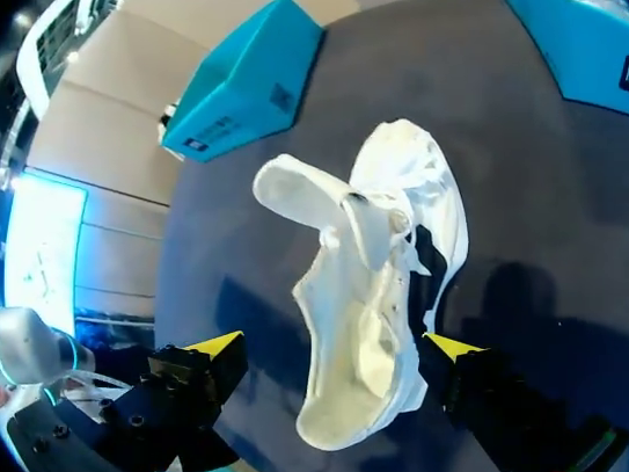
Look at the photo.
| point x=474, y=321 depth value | 17.5 cm |
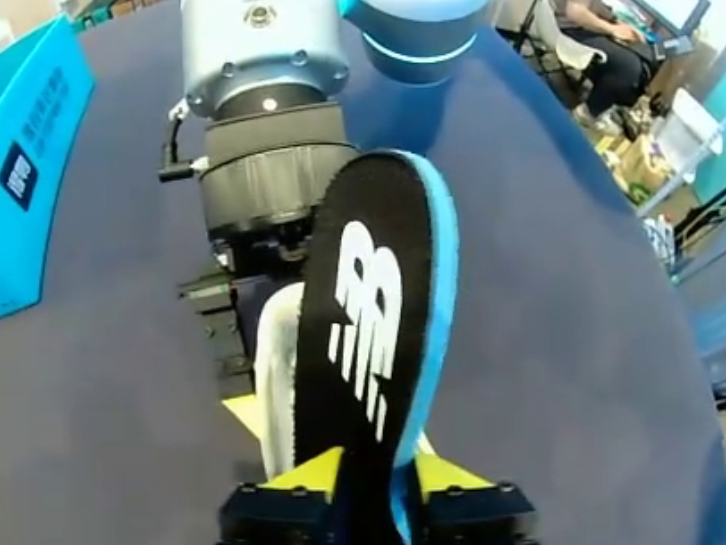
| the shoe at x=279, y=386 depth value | 16.8 cm |
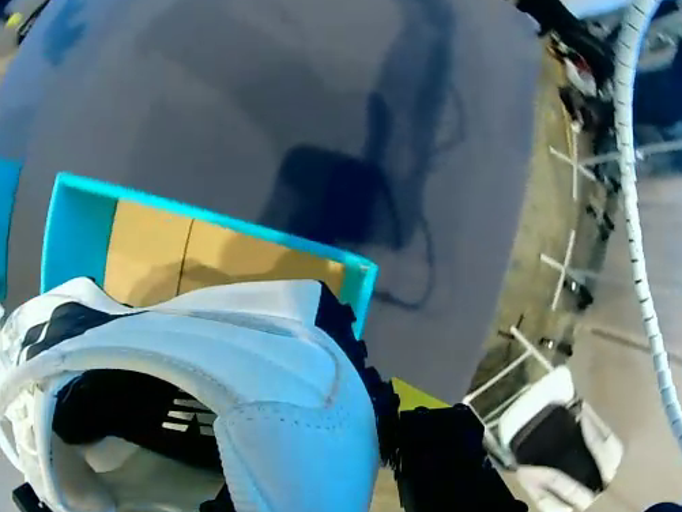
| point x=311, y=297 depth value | 11.5 cm |
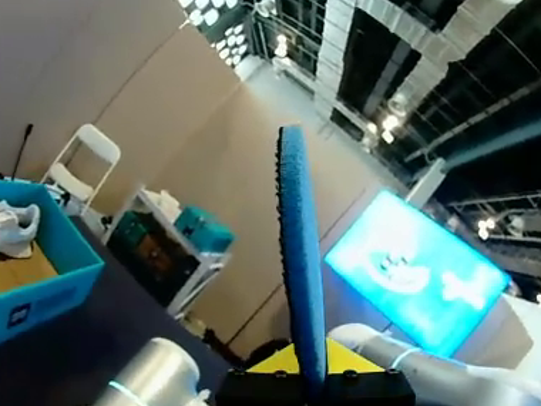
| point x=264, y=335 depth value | 219.4 cm |
